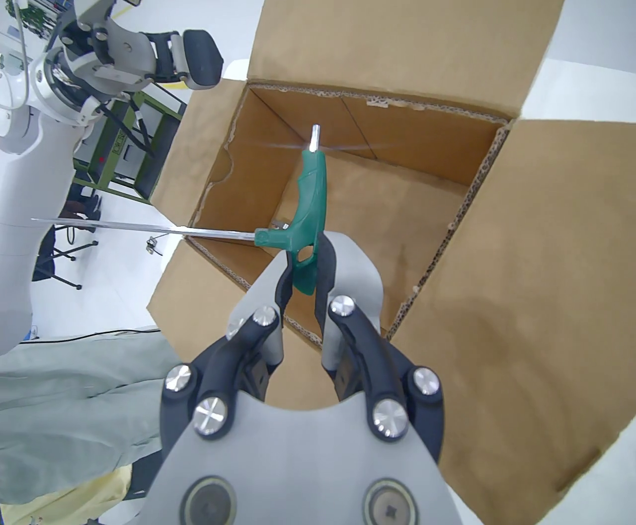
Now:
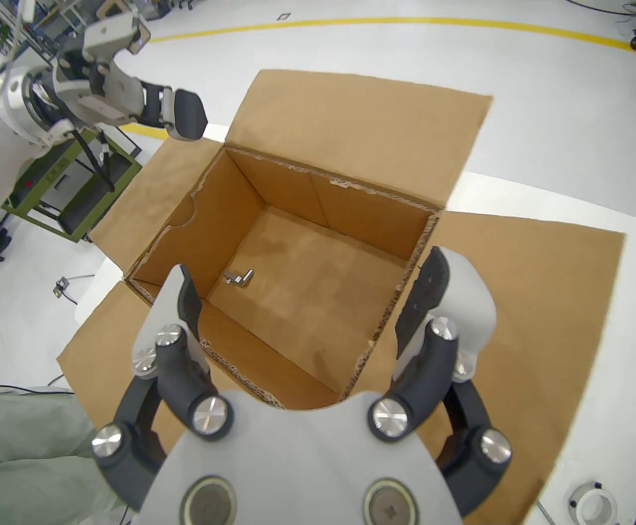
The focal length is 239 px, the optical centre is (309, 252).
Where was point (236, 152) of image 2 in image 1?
[261, 88]
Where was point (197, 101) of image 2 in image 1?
[207, 39]
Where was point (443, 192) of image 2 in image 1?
[516, 94]
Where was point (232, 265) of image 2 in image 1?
[279, 213]
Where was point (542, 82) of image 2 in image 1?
out of view
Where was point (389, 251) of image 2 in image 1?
[449, 180]
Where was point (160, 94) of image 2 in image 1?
[168, 43]
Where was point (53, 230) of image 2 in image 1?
[133, 198]
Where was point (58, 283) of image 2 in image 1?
[149, 242]
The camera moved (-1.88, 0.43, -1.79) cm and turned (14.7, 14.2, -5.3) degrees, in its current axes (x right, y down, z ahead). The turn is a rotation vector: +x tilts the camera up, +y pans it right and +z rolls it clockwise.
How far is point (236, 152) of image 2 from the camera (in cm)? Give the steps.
In image 1: (261, 88)
Lens distortion: small
Corrected for the turn = (261, 88) rotated by (-14.7, -14.2, 5.3) degrees = (218, 152)
Parallax in x = 218 - 236 = -18 px
Pixels from centre = 218 - 309 = -91 px
Depth = (focal length * move right - pixels from centre * move ahead) / parallax = (239 * (-1.88) - (-91) * (-1.79)) / (-18) = (-449.32 - 162.89) / (-18) = -612.21 / (-18) = 34.0 cm
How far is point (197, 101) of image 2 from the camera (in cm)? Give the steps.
In image 1: (207, 39)
Lens distortion: too large to triangulate
Estimated depth: about 28.3 cm
